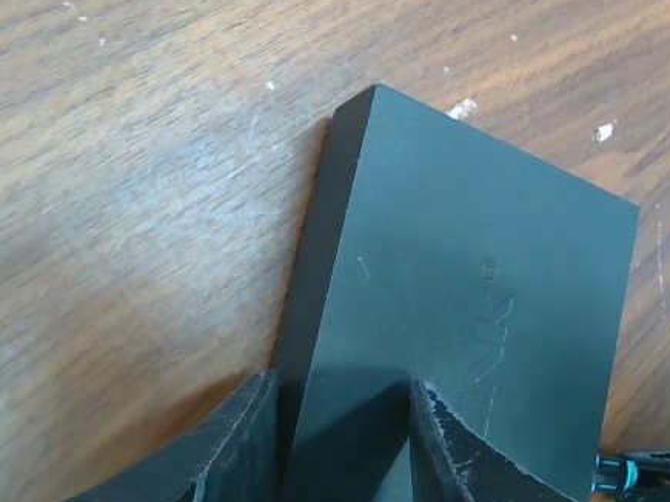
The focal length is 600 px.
the point at <145, 279> range from camera	15 cm
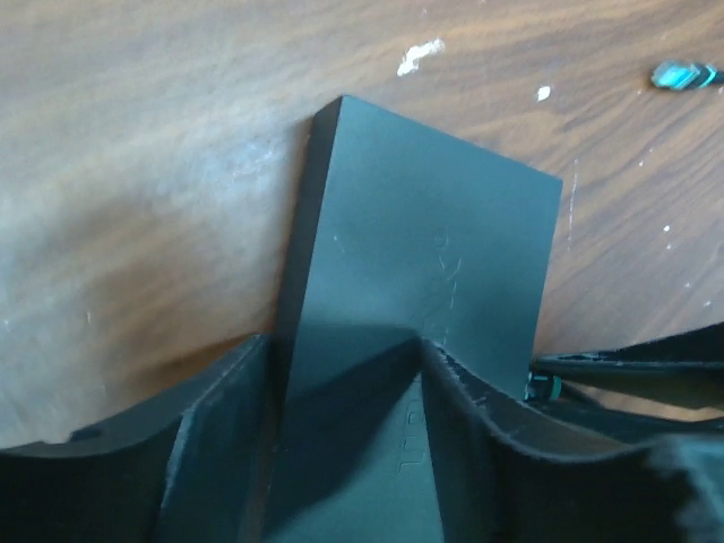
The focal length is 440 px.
the point at <378, 490> range from camera	15 cm
